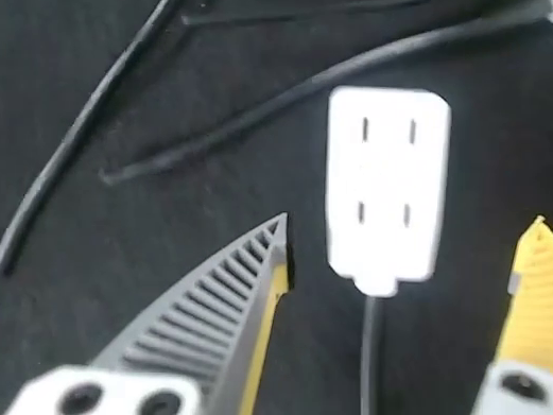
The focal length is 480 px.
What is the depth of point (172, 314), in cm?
9.2
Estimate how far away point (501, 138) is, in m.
0.141
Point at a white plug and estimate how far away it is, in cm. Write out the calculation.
Pixel: (389, 134)
Edges: (382, 296), (391, 90)
Apparent size = √((391 - 382)² + (296 - 90)²) = 206 px
Physical size ≈ 5.7 cm
Distance from the camera = focal length × physical size / apparent size = 480 × 5.7 / 206 = 13.3 cm
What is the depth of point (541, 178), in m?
0.142
